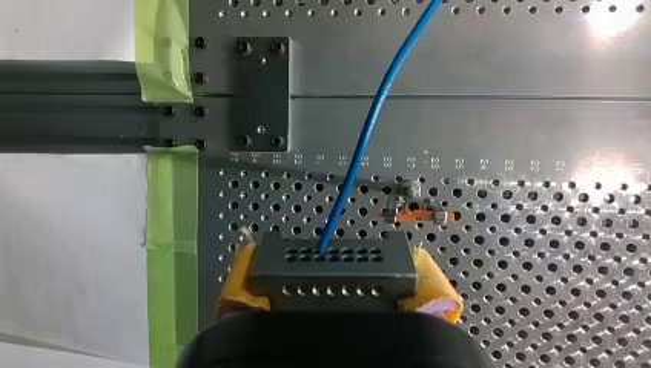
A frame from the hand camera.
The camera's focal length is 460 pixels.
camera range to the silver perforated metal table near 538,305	40 centimetres.
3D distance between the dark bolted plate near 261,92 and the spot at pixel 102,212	20 centimetres.
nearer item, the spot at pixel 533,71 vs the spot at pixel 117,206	The spot at pixel 533,71.
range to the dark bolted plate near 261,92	41 centimetres.
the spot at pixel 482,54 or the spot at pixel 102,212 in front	The spot at pixel 482,54.
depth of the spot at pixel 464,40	38 centimetres.
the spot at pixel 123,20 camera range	42 centimetres.
